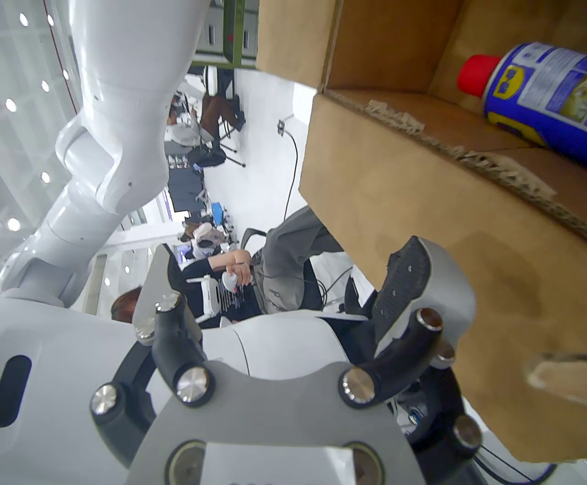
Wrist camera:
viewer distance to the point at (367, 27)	19.5 centimetres
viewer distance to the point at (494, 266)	10.7 centimetres
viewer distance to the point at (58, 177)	417.7 centimetres
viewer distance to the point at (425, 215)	13.7 centimetres
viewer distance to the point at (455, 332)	7.3 centimetres
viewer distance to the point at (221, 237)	405.8 centimetres
